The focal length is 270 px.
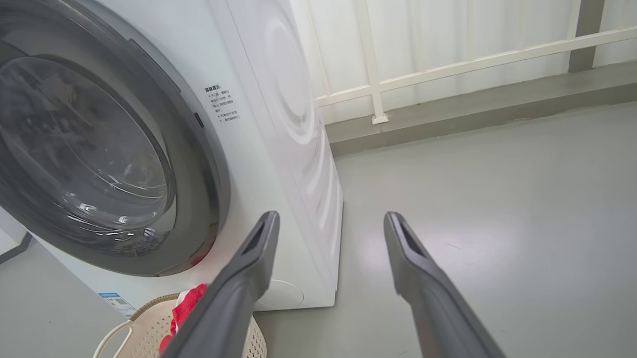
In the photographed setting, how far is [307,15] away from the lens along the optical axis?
1.11 meters

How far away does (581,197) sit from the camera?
0.64m

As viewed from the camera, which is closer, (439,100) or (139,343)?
(139,343)

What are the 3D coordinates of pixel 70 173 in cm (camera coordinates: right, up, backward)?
(-49.5, 1.2, -51.6)

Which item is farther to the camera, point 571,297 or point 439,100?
point 439,100

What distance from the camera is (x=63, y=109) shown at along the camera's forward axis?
422 millimetres

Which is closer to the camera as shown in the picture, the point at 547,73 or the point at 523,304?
the point at 523,304

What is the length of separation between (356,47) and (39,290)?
166.1 cm

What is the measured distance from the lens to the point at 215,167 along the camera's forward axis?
376 millimetres

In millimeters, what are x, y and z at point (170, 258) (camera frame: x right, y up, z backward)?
(-267, -144, -475)

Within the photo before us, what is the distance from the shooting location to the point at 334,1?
107.3 centimetres

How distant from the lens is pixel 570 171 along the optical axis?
0.73m

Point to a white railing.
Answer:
[464, 67]

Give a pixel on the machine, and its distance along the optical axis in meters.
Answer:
(281, 118), 0.447 meters

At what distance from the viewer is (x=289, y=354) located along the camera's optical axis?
53.8cm

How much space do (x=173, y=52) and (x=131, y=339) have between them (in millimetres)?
560

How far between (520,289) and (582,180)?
1.407 ft

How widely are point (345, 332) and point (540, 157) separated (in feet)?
2.69

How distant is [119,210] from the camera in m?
0.53
